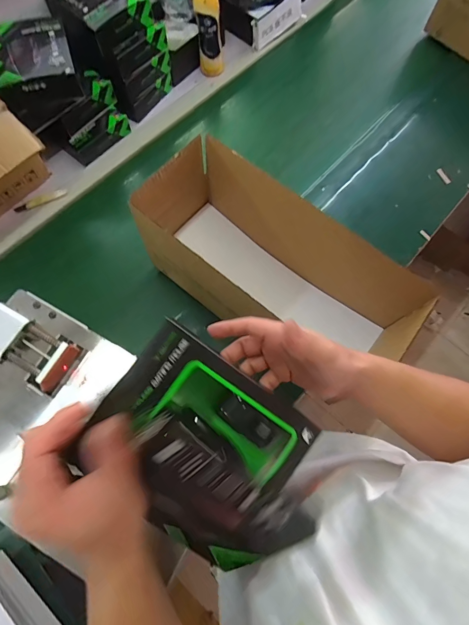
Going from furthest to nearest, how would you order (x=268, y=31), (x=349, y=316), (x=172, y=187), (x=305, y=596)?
(x=268, y=31), (x=349, y=316), (x=172, y=187), (x=305, y=596)

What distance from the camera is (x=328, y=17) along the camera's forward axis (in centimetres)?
112.1

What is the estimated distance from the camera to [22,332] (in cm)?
41.3

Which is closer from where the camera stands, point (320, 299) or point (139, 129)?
point (320, 299)

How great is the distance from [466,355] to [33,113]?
1.705 meters

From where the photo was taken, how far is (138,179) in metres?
0.899

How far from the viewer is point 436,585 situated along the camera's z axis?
21.2 cm

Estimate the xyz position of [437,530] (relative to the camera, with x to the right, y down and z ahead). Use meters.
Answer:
(0.136, 0.146, 0.234)

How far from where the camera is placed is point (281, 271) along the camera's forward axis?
0.800m

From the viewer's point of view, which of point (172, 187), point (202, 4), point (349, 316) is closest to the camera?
point (172, 187)

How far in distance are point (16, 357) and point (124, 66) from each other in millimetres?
746

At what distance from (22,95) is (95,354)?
0.644m

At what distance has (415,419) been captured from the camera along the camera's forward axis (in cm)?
37.4

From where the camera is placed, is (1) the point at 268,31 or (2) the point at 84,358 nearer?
(2) the point at 84,358

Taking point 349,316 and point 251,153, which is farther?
point 251,153

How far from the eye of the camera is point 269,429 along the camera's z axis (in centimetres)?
33.9

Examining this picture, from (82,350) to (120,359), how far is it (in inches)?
2.00

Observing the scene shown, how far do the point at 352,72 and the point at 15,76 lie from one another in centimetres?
88.0

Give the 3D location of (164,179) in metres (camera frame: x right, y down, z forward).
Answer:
(-0.121, -0.230, 0.603)

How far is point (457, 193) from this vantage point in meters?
0.919

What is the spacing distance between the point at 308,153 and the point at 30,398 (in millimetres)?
934

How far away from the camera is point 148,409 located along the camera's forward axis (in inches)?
11.93

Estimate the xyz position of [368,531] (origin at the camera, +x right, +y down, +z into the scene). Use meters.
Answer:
(0.106, 0.173, 0.276)
